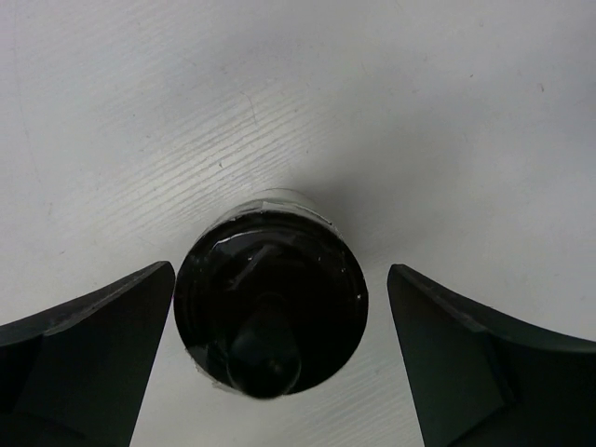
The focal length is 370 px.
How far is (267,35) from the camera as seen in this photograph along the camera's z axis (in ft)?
0.65

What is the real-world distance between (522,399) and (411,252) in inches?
6.25

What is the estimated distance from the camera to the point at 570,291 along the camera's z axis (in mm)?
227

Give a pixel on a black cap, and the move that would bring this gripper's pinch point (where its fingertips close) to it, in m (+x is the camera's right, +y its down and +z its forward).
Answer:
(270, 317), offset (0.000, 0.005, -0.057)

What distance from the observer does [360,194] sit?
0.700 ft

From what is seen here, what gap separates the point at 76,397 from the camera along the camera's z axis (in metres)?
0.08

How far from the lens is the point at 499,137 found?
211mm

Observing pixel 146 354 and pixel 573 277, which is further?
pixel 573 277

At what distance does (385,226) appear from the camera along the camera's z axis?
217mm

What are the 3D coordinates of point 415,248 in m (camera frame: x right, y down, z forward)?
(0.074, 0.011, 0.220)

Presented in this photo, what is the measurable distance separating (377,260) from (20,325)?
7.03 inches

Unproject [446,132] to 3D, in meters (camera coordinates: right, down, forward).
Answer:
(0.089, -0.056, 0.210)

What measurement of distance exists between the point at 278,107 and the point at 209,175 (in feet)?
0.18

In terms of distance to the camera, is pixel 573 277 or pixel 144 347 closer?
pixel 144 347

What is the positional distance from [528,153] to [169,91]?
211mm

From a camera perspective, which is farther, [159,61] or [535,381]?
[159,61]

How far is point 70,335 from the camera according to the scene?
8.0cm

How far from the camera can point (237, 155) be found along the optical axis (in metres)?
0.21
